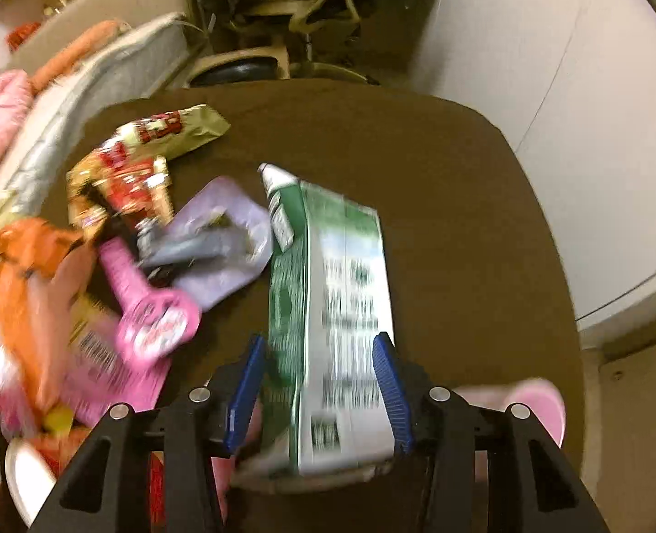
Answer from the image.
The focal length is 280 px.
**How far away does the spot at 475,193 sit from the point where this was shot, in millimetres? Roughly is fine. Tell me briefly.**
Estimated at 217 mm.

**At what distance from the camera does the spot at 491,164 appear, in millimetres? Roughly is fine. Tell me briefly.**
Roughly 239 mm from the viewpoint.

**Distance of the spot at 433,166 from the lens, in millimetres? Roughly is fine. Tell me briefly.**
Roughly 224 mm from the viewpoint.

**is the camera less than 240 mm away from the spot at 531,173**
no

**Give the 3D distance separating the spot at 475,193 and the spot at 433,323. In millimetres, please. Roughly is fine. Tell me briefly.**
Around 127 mm, point to point.

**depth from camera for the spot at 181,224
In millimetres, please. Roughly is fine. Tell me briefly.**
152 mm.

